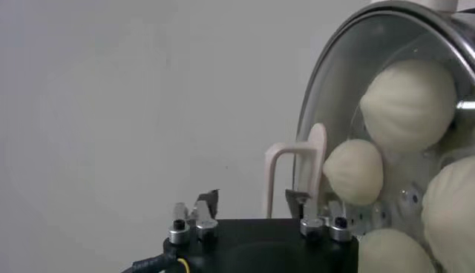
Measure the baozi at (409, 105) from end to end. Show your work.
Physical size ≈ 7.3 cm
Edges: (395, 63), (424, 149)
Apparent size = sqrt((424 - 395)^2 + (149 - 63)^2) = 91 px
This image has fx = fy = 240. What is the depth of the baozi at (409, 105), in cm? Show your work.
Depth = focal length * physical size / apparent size = 240 * 7.3 / 91 = 19.3 cm
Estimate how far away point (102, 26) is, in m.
0.505
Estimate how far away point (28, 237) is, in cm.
57.4
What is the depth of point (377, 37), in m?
0.216
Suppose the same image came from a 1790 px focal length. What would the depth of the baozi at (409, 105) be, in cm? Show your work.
Depth = focal length * physical size / apparent size = 1790 * 7.3 / 91 = 143.6 cm
